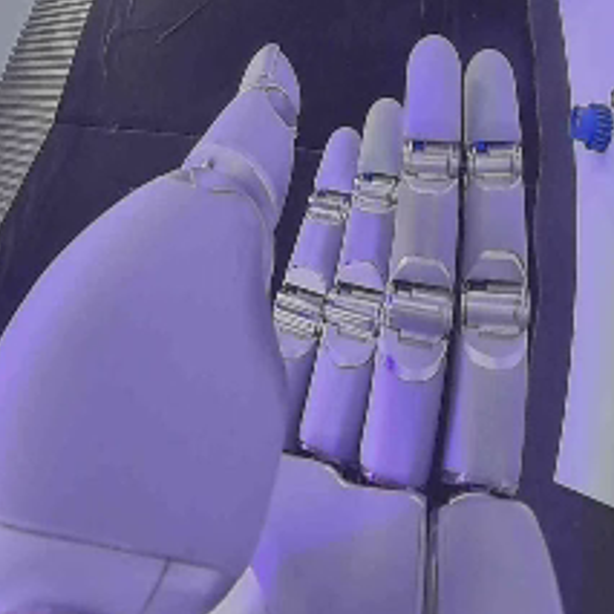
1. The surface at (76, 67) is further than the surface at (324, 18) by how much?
21.6 centimetres
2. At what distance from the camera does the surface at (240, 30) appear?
84.6 centimetres
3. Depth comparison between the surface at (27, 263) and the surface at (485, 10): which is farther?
the surface at (27, 263)
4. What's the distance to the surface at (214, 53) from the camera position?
85.5 centimetres
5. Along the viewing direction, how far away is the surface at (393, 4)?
74.7 centimetres
